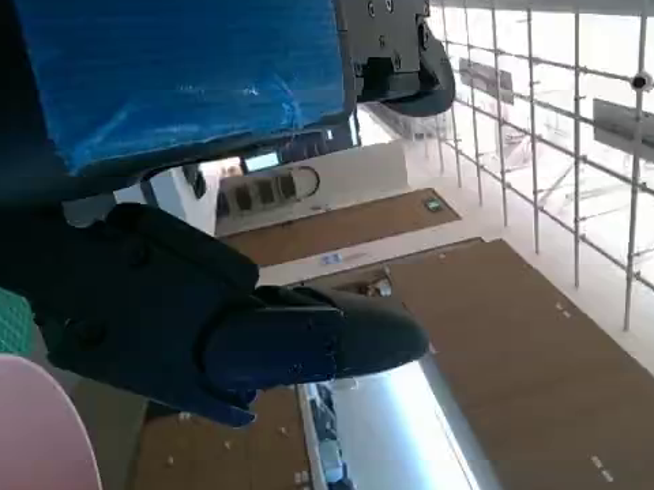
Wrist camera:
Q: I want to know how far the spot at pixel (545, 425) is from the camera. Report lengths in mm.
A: It's about 2461 mm away.
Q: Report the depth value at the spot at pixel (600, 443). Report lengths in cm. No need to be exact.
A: The camera is 233 cm from the spot at pixel (600, 443).
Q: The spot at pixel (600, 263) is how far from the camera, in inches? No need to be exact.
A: Roughly 141 in.
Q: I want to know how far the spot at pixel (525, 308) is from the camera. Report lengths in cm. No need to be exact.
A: 324 cm.
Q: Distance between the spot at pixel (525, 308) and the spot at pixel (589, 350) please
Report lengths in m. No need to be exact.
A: It comes to 0.49 m.
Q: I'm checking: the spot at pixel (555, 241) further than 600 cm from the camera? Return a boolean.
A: false
